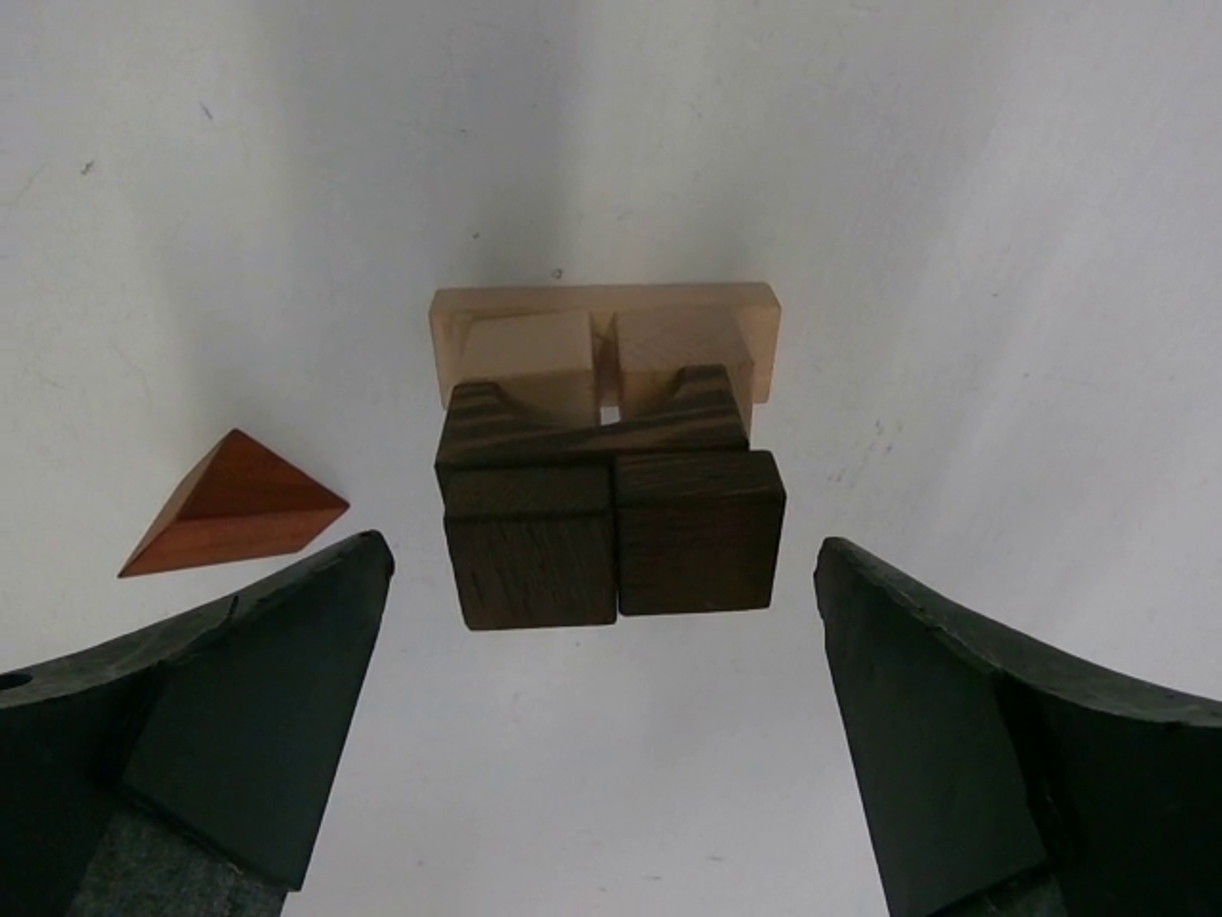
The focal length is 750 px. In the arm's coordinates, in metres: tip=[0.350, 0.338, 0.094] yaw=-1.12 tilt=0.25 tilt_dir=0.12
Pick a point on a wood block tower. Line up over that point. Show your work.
Wood block tower: pixel (608, 449)
Going straight down, the gripper lands at: (599, 547)
Error right in the picture ≈ 0.002 m
Error up in the picture ≈ 0.019 m
Picture right, in the arm's axes = (cos(yaw), sin(yaw)) = (cos(-1.12), sin(-1.12)) = (0.436, -0.900)
Picture up, in the arm's axes = (-sin(yaw), cos(yaw)) = (0.900, 0.436)
Move = error right * picture right + error up * picture up = 0.002 * (0.436, -0.900) + 0.019 * (0.900, 0.436) = (0.018, 0.006) m
Goal = tip + move = (0.350, 0.338) + (0.018, 0.006) = (0.368, 0.344) m
Distance to move = sqrt(0.018^2 + 0.006^2) = 0.019 m
Lined up before the move (within 0.02 m)? 0.019 < 0.02, so yes
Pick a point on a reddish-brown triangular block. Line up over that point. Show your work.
Reddish-brown triangular block: pixel (231, 505)
Going straight down, the gripper lands at: (599, 547)
Error right in the picture ≈ -0.099 m
Error up in the picture ≈ -0.029 m, ignoring height (the point only appears above the landing spot because of the viewpoint)
Picture right, in the arm's axes = (cos(yaw), sin(yaw)) = (cos(-1.12), sin(-1.12)) = (0.436, -0.900)
Picture up, in the arm's axes = (-sin(yaw), cos(yaw)) = (0.900, 0.436)
Move = error right * picture right + error up * picture up = -0.099 * (0.436, -0.900) + (-0.029) * (0.900, 0.436) = (-0.069, 0.076) m
Goal = tip + move = (0.350, 0.338) + (-0.069, 0.076) = (0.281, 0.414) m
Distance to move = sqrt((-0.069)^2 + 0.076^2) = 0.103 m
Lined up before the move (within 0.02 m)? 0.103 >= 0.02, so no
